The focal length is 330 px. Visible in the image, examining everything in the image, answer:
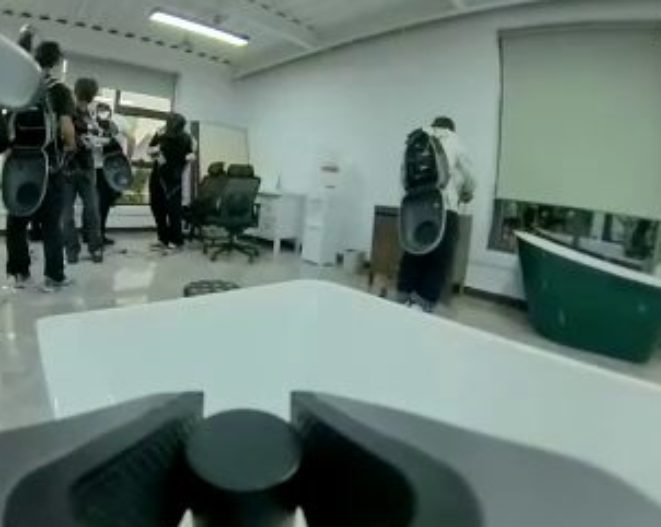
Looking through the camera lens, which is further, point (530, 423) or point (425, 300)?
point (425, 300)

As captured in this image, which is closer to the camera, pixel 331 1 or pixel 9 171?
pixel 9 171

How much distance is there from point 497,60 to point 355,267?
253.6 centimetres

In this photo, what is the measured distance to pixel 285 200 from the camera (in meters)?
4.159

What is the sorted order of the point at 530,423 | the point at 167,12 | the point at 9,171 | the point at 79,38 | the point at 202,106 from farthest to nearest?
the point at 202,106, the point at 79,38, the point at 167,12, the point at 9,171, the point at 530,423

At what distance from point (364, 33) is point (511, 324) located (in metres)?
3.303

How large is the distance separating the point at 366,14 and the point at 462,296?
3205 mm

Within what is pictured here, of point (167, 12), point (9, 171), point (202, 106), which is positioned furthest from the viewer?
point (202, 106)

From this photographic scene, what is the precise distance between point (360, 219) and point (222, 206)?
65.29 inches

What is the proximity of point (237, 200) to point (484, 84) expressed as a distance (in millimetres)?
2932

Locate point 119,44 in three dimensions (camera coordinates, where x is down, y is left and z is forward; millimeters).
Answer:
(-2994, 2744, 3288)

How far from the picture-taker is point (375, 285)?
3164 millimetres

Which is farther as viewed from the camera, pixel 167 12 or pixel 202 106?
pixel 202 106

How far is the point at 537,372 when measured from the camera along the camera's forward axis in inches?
22.22

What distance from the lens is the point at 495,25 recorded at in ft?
9.015

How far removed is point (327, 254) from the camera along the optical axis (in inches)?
151.45

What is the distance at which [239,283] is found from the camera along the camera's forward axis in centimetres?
275.0

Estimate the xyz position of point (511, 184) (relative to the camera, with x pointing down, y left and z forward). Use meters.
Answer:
(-0.697, -1.718, 3.012)

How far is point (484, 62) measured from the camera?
289.6 cm

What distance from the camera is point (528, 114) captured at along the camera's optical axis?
110.44 inches

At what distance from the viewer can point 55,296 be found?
174.9cm

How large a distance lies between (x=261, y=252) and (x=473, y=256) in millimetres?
2396

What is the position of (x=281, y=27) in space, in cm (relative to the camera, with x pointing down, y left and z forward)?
(-275.0, 45.7, 327.5)
